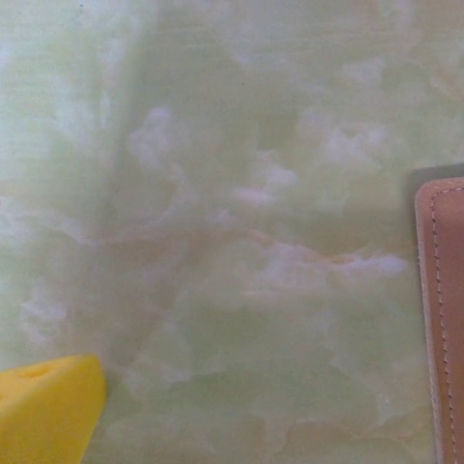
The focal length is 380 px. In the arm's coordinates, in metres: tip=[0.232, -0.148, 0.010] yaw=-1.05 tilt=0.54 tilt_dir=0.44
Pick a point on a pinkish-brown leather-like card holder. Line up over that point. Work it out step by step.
Pinkish-brown leather-like card holder: pixel (455, 208)
Spot straight below the gripper: (289, 350)
Error right in the image ≈ 0.041 m
Error up in the image ≈ 0.037 m
Image right, in the arm's axes = (cos(yaw), sin(yaw)) = (cos(-1.05), sin(-1.05)) = (0.498, -0.867)
Image up, in the arm's axes = (-sin(yaw), cos(yaw)) = (0.867, 0.498)
Move = error right × image right + error up × image up = 0.041 × (0.498, -0.867) + 0.037 × (0.867, 0.498) = (0.052, -0.017) m
Goal = tip + move = (0.232, -0.148) + (0.052, -0.017) = (0.284, -0.165) m
Length of the move = √(0.052² + (-0.017)²) = 0.055 m
Lined up before the move (within 0.02 m)? 0.055 ≥ 0.02, so no
